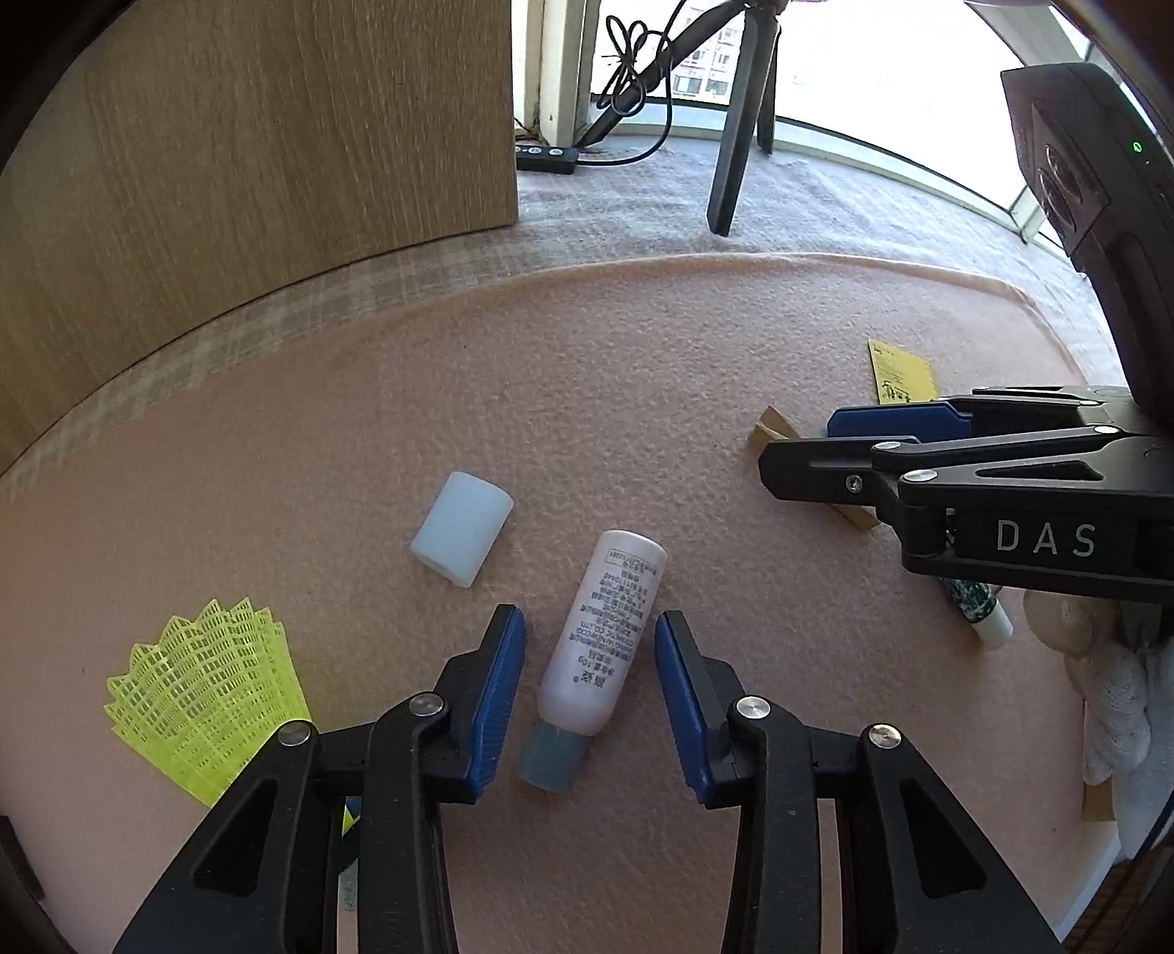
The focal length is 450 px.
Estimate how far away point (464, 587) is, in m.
0.127
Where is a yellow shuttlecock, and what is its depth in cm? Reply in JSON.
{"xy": [226, 693], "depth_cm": 6.6}
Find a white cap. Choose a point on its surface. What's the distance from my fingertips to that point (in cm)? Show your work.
Where the fingertips would meet: pixel (589, 619), depth ≈ 13.1 cm
White cap: pixel (467, 518), depth ≈ 12.7 cm
Ahead = object depth − fingertip depth = 12.7 − 13.1 = -0.4 cm
Right of the fingertips ≈ -3.5 cm
Down from the fingertips ≈ -3.0 cm
Straight-line distance = √(ahead² + right² + down²) = √((-0.4)² + (-3.5)² + (-3.0)²) = 4.6 cm
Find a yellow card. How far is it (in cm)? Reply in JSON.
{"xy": [902, 376], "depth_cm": 18.4}
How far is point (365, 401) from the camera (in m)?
0.153
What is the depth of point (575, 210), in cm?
21.5
